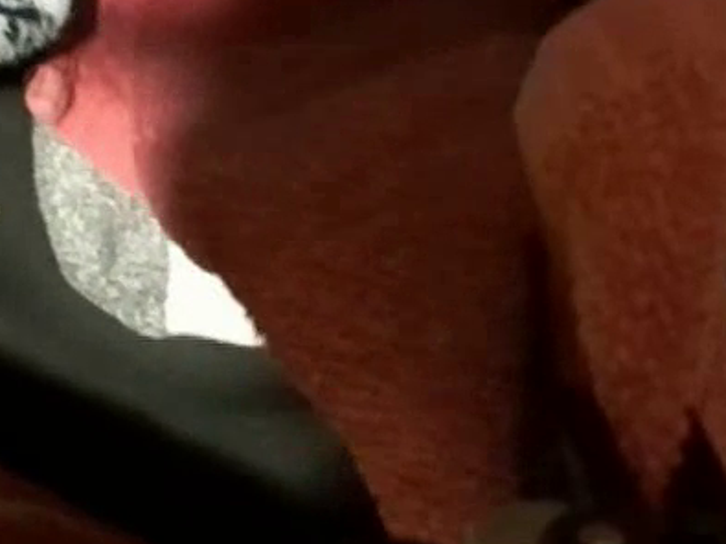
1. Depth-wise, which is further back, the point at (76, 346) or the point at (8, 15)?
The point at (76, 346)
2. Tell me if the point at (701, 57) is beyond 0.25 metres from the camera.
Nope
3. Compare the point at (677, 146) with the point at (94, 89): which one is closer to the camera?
The point at (677, 146)
